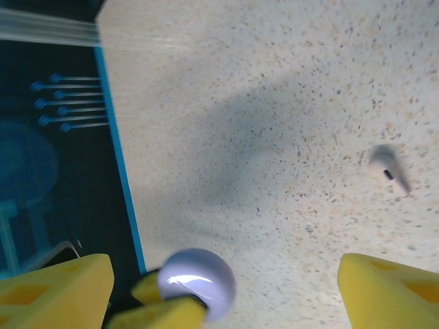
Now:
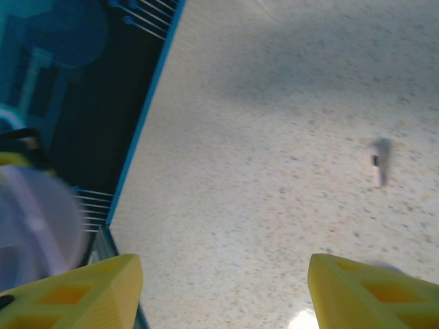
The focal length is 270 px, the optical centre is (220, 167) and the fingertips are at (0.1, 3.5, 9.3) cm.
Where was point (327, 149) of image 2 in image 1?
[330, 175]
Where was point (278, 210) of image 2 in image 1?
[317, 250]
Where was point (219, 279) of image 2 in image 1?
out of view
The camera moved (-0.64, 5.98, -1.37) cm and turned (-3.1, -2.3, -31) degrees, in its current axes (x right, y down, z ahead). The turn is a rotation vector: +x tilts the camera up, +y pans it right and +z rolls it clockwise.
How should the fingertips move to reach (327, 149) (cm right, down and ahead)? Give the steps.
Same point in image 1: (330, 175)
Lens distortion: small
Without the rotation = (330, 175) rotated by (3.1, 2.3, 31) degrees = (325, 220)
Parallax in y = 220 - 149 = 71 px
Pixels from centre = 220 - 167 = 53 px
Depth = (focal length × move down - pixels from centre × move ahead) / parallax = (270 × 5.98 - 53 × (-1.37)) / 71 = (1614.6 - (-72.61)) / 71 = 1687.21 / 71 = 23.8 cm
Right of the camera = (x - centre x) × depth / focal length = (327 - 220) × 23.8 / 270 = 9.4 cm
Down from the camera = (y - centre y) × depth / focal length = (149 - 167) × 23.8 / 270 = -1.6 cm
From the fingertips = (right, down, depth) - fingertips = (9.4, -1.6, 23.8) - (0.1, 3.5, 9.3) = (9.3, -5.1, 14.5) cm
Is that point where the fingertips would close? no
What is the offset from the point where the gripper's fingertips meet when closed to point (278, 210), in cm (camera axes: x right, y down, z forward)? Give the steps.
Same point in image 1: (317, 250)
Lens distortion: small
Without the rotation = (317, 250) rotated by (3.1, 2.3, 31) degrees = (274, 276)
Parallax in y = 276 - 210 = 66 px
Pixels from centre = 276 - 167 = 109 px
Depth = (focal length × move down - pixels from centre × move ahead) / parallax = (270 × 5.98 - 109 × (-1.37)) / 66 = (1614.6 - (-149.33)) / 66 = 1763.93 / 66 = 26.7 cm
Right of the camera = (x - centre x) × depth / focal length = (278 - 220) × 26.7 / 270 = 5.7 cm
Down from the camera = (y - centre y) × depth / focal length = (210 - 167) × 26.7 / 270 = 4.3 cm
From the fingertips = (right, down, depth) - fingertips = (5.7, 4.3, 26.7) - (0.1, 3.5, 9.3) = (5.6, 0.8, 17.4) cm
Is that point where the fingertips would close? no
